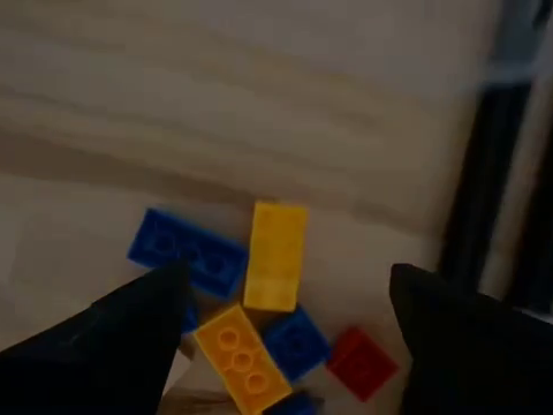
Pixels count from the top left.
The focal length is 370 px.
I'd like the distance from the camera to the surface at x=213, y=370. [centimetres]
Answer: 24.3
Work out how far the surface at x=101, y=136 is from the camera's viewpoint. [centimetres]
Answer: 22.9
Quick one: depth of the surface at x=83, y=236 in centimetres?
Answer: 23.0
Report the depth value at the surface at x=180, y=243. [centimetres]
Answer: 21.7
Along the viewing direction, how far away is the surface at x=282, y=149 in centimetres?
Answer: 24.4
